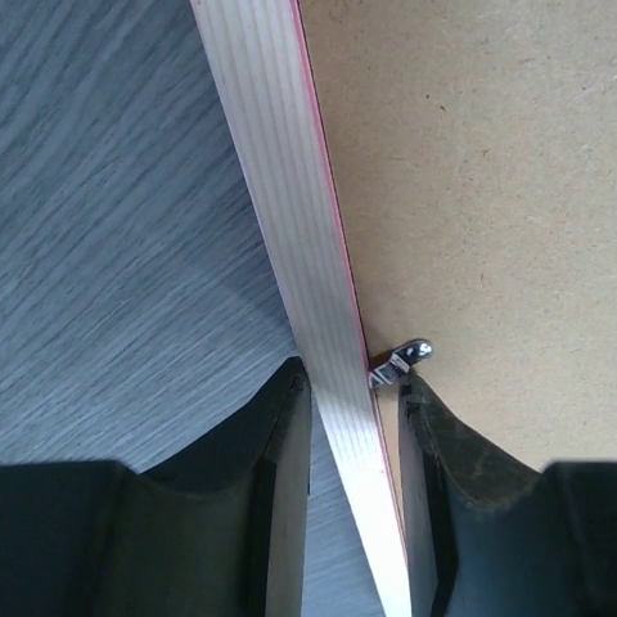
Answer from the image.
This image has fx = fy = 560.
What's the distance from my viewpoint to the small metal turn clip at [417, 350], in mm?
Seen from the camera, the small metal turn clip at [417, 350] lies at a depth of 146 mm.
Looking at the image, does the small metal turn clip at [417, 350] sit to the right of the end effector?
Yes.
